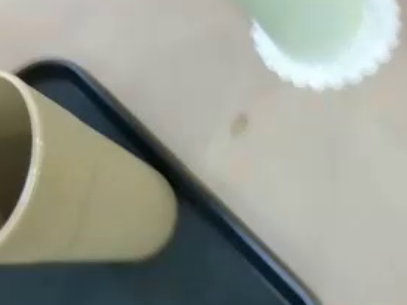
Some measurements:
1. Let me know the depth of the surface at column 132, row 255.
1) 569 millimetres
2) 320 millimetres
2
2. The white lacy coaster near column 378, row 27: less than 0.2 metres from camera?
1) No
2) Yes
1
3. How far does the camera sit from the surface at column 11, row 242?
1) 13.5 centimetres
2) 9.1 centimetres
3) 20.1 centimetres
3
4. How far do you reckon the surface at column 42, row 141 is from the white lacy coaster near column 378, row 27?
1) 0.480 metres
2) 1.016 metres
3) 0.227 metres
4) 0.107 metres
3
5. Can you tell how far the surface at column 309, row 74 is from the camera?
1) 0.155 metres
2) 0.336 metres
2
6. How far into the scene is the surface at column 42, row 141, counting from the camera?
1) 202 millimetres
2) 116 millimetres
1
